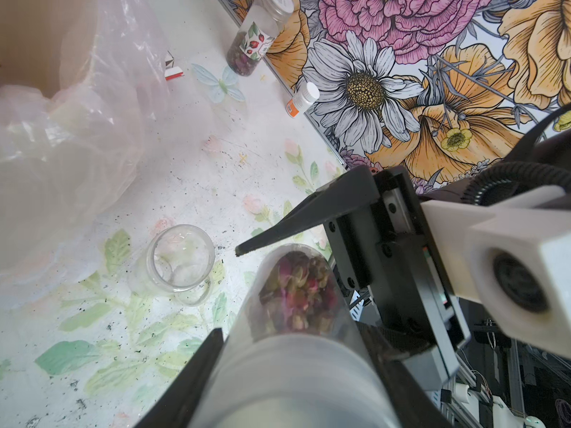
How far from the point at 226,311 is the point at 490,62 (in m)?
0.667

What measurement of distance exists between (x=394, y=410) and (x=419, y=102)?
26.04 inches

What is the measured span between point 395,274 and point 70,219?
0.180 meters

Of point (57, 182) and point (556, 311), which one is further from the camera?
point (57, 182)

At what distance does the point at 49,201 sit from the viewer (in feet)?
0.385

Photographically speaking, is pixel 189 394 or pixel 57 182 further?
pixel 57 182

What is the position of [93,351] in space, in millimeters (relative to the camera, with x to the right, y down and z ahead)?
(-222, 150, 294)

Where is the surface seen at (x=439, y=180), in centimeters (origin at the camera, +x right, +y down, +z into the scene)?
(43.9, -9.0, 66.1)

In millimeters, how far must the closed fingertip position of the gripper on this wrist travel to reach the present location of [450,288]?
98

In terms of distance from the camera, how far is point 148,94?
0.200m

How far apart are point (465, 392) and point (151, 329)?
3.006ft

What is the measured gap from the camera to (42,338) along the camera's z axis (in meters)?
0.275

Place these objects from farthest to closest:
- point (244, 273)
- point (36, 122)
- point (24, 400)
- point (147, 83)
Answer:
point (244, 273)
point (24, 400)
point (147, 83)
point (36, 122)

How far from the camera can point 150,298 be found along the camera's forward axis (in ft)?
1.111

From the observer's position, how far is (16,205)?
0.359 feet

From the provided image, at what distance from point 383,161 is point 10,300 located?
0.771m

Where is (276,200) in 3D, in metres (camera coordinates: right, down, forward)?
(-0.019, -0.028, 0.508)

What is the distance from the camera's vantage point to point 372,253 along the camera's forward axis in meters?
0.157

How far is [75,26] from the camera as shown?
0.430 feet

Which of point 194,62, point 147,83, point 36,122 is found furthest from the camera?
point 194,62

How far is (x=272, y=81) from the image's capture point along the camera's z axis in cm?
59.9

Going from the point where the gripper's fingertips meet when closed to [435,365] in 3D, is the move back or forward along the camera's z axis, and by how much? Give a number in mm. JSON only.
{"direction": "forward", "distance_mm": 26}

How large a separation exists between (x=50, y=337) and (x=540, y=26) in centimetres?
83.7

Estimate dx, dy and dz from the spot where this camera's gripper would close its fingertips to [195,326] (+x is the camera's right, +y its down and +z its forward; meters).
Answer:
(-0.135, 0.106, 0.264)

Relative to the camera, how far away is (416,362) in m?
0.122

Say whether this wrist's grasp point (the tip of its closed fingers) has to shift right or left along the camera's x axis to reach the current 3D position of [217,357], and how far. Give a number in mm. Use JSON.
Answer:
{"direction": "left", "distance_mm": 27}
